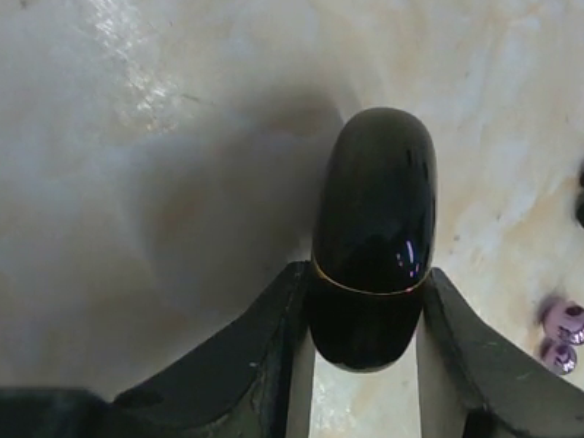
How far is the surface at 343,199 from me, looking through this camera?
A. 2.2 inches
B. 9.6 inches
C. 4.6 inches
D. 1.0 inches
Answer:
C. 4.6 inches
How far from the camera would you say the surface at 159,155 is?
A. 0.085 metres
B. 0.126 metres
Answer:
B. 0.126 metres
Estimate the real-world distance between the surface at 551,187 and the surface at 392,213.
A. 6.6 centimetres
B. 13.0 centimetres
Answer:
B. 13.0 centimetres
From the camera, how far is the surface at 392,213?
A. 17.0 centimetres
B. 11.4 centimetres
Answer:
B. 11.4 centimetres
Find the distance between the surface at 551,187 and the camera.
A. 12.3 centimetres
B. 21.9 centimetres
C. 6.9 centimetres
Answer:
B. 21.9 centimetres
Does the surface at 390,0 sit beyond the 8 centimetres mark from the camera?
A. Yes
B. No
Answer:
A. Yes
